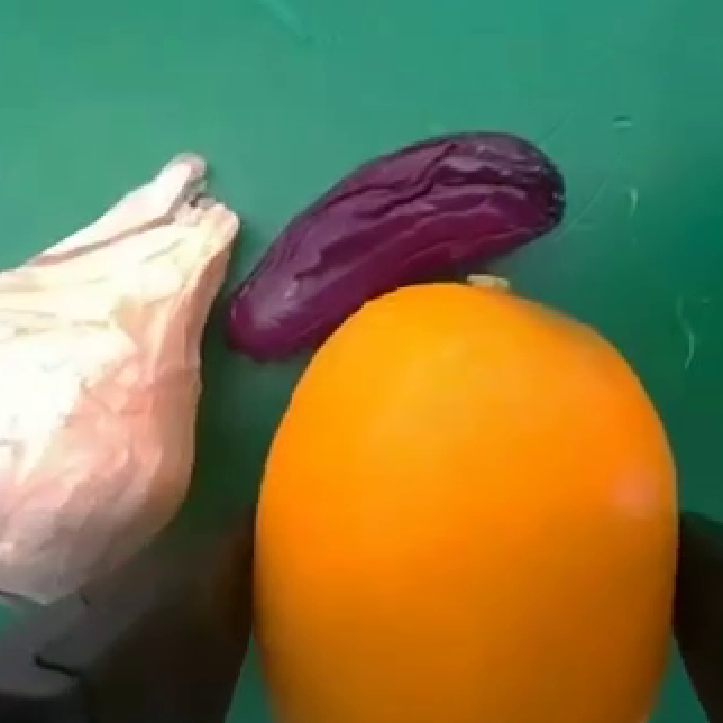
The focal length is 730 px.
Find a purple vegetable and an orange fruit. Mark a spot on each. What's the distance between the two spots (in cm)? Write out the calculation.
Purple vegetable: pixel (438, 205), depth ~ 11.3 cm
Orange fruit: pixel (465, 573), depth ~ 8.0 cm
Offset in the image plane ~ 4.9 cm
Depth offset = 11.3 - 8.0 = 3.3 cm
Straight-line distance = sqrt(offset in the image plane**2 + depth offset**2) = sqrt(4.9**2 + 3.3**2) = 5.9 cm
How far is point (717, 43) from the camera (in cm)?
13.2
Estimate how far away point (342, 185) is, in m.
0.115
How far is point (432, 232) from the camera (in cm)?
11.3
